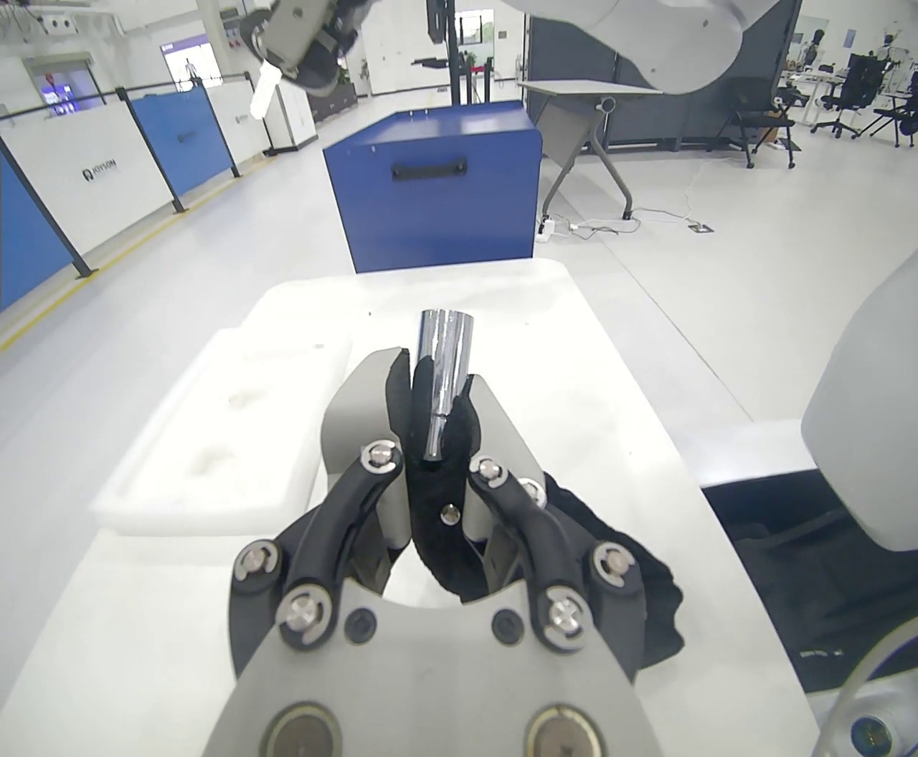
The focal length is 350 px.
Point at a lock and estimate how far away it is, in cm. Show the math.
Position in the image: (445, 357)
Edge pixels: (433, 461), (448, 310)
Size in the image = sqrt((448 - 433)^2 + (461 - 310)^2) = 152 px
Real size ≈ 5.4 cm
Distance = focal length * real size / size in the image = 350 * 5.4 / 152 = 12.4 cm
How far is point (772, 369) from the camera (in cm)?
121.8
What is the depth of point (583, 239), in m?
2.139
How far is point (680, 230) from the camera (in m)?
2.103
